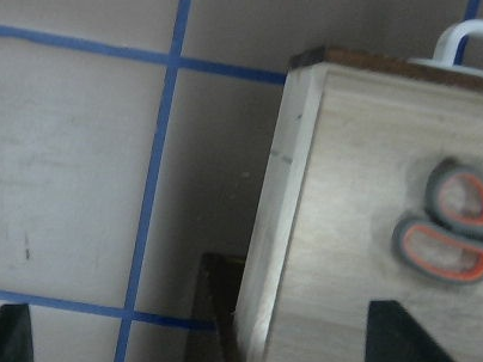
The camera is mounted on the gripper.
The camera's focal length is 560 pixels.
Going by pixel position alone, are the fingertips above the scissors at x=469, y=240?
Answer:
No.
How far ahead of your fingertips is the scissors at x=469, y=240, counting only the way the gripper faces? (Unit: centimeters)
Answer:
21.7 centimeters.
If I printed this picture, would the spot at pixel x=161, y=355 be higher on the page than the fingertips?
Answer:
No.
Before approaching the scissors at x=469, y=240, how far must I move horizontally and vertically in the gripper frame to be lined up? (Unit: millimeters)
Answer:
194 millimeters right, then 54 millimeters down.
